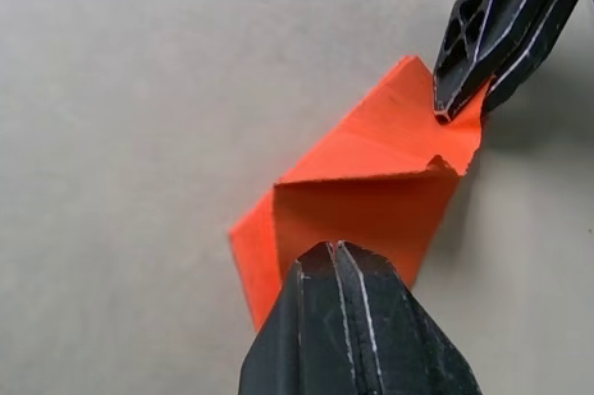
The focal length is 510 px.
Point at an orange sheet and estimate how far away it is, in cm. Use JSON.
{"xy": [374, 187], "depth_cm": 12.1}
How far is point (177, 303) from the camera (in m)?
0.098
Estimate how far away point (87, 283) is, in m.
0.094
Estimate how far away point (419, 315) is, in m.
0.071
